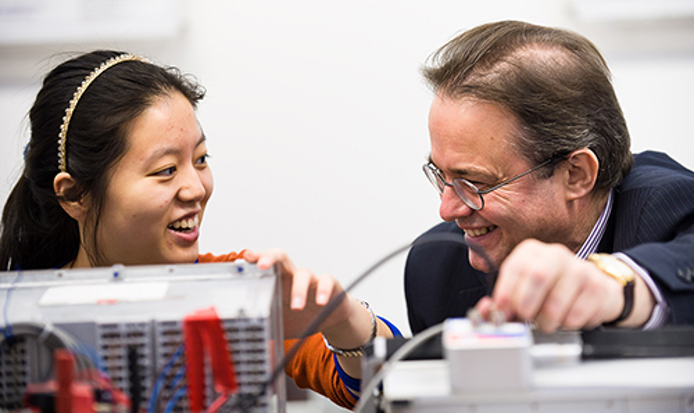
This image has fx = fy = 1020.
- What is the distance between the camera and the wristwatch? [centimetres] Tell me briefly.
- Somewhere near 78.5 centimeters.
